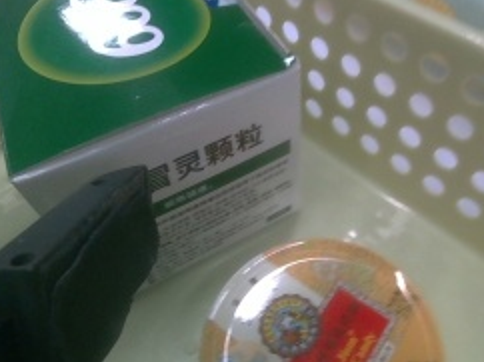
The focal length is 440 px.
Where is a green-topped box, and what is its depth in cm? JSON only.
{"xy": [121, 67], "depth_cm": 11.6}
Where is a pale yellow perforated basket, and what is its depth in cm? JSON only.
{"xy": [439, 87], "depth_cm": 13.7}
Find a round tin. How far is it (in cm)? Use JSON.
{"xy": [327, 327], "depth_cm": 12.8}
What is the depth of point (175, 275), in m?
0.161
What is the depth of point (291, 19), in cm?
16.5
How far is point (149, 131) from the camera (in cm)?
10.7
